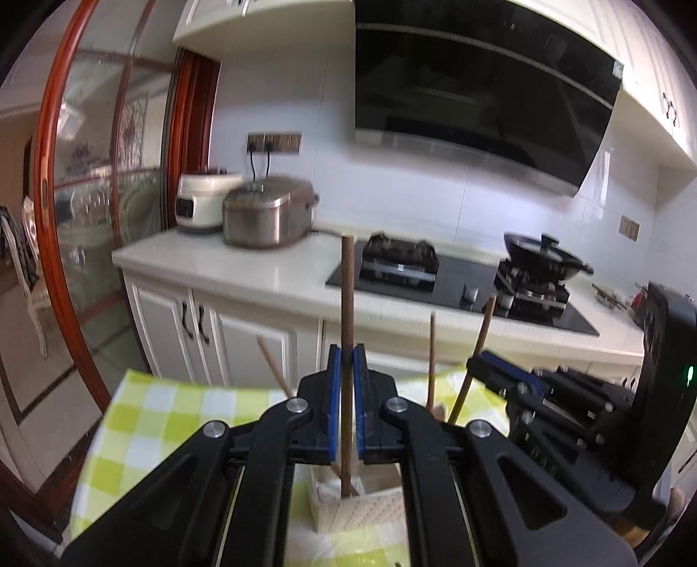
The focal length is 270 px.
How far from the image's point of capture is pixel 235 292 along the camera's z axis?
22.97 inches

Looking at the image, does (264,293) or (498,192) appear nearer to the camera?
(264,293)

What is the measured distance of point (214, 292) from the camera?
2.044 ft

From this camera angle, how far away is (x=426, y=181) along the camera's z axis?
0.948 meters

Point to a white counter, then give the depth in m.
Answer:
[261,271], 0.650 m

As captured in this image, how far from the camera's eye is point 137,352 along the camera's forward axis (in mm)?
1005

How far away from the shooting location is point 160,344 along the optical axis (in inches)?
31.05

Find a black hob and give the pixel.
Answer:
[470, 287]

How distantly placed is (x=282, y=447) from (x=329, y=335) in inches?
21.62

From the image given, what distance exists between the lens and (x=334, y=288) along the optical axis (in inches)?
23.90

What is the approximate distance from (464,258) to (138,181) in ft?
4.616

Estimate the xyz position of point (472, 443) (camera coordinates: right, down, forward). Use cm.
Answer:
(3.4, 4.3, 5.9)

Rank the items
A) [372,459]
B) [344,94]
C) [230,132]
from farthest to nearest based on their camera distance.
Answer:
[230,132] > [344,94] > [372,459]

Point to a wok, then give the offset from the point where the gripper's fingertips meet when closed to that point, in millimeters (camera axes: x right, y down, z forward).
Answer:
[544, 256], offset (541, -118, 460)

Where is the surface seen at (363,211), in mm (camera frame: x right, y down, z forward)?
(62, -301, 1047)

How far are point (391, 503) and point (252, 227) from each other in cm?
74.2

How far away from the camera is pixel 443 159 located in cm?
89.8

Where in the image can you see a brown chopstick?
[347, 306]

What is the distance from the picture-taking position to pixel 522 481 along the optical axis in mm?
43

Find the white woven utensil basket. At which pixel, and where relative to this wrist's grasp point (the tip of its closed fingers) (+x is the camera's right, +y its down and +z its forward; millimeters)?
(361,508), offset (13, 156, 44)

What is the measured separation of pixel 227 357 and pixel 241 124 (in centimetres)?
98.2

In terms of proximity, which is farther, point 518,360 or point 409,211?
point 409,211
